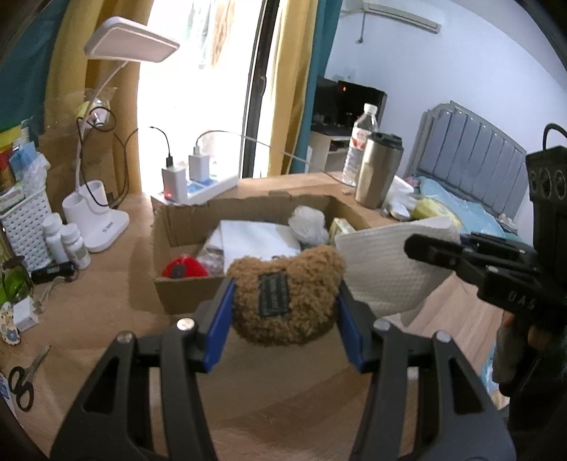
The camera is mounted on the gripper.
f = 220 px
**From where this photo was taken, how far away is the spot at (327, 177)?
(a) 33.8 cm (b) 19.4 cm (c) 58.9 cm (d) 102.6 cm**
(c) 58.9 cm

**In this picture, how far from the camera is the spot at (192, 217)?
(a) 12.8 cm (b) 56.5 cm (c) 6.1 cm (d) 26.9 cm**
(d) 26.9 cm

**distance the spot at (433, 229) and the spot at (329, 103)
(a) 39.2 cm (b) 18.1 cm (c) 183.3 cm (d) 84.8 cm**
(c) 183.3 cm

